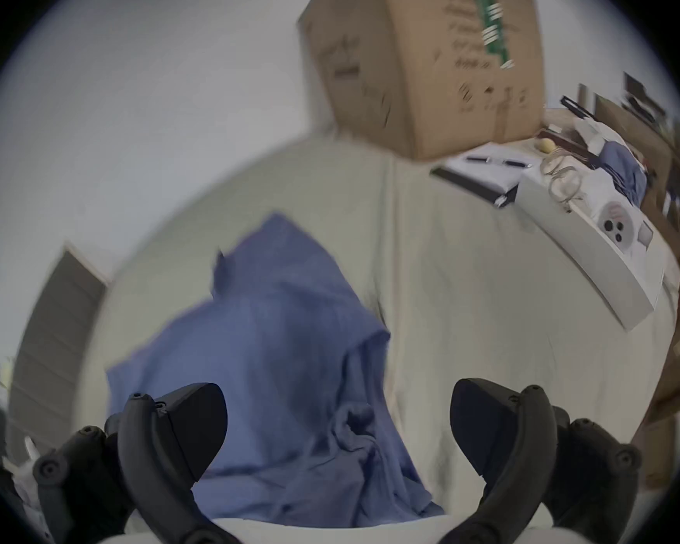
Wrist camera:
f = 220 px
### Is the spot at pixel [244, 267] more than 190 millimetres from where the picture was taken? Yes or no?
Yes

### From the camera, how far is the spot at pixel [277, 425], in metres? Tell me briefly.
The depth of the spot at pixel [277, 425] is 0.184 metres.

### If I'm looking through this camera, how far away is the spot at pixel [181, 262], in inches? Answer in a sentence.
Measured from the camera, the spot at pixel [181, 262] is 17.3 inches away.

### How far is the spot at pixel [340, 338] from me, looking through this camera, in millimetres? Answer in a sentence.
The distance between the lens and the spot at pixel [340, 338] is 224 millimetres.

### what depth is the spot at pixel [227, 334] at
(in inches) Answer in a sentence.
From the lens, the spot at pixel [227, 334] is about 10.6 inches away.

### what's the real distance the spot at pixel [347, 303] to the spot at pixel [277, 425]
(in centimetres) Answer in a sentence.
The distance of the spot at pixel [347, 303] from the spot at pixel [277, 425] is about 15.4 centimetres.

